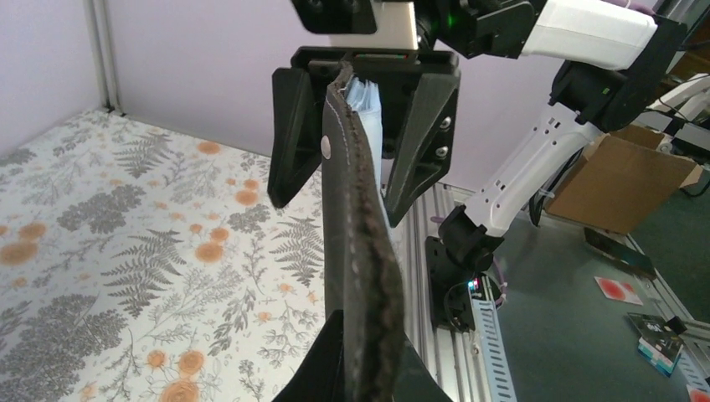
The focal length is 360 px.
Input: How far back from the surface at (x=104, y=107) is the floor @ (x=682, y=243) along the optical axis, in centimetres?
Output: 182.6
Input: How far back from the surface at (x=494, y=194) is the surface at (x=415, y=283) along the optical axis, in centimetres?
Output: 10.9
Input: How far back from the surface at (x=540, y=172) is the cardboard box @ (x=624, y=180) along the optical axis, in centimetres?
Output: 34.8
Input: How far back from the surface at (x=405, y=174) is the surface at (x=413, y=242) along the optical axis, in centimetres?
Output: 53.4
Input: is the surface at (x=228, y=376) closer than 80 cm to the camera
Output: Yes
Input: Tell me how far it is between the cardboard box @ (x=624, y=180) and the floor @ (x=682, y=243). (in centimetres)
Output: 255.5
